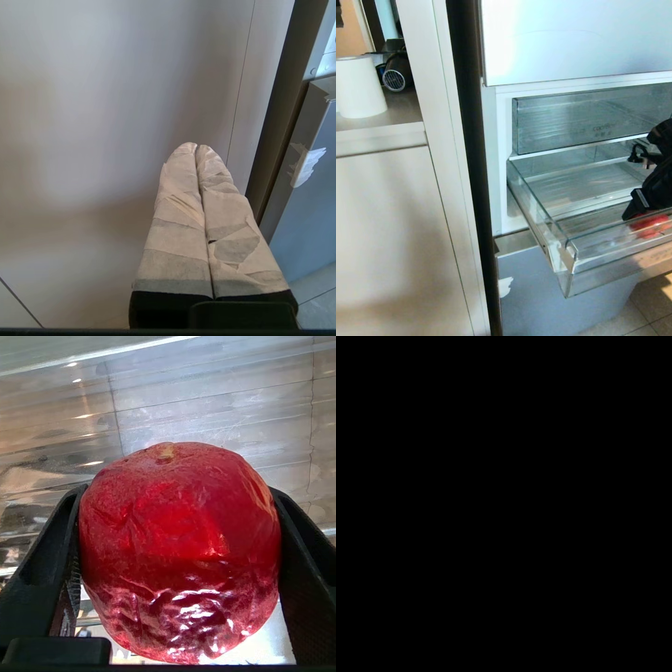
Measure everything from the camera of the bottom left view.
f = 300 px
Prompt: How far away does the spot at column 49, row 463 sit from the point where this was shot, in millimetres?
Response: 1006 millimetres

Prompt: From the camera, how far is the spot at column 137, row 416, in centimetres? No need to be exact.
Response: 94 centimetres

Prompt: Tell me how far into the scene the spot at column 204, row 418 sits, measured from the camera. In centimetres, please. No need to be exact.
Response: 94 centimetres

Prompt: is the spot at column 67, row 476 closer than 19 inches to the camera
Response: no

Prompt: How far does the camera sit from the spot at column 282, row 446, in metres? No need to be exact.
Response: 0.97 metres

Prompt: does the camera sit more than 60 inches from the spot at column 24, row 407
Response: no

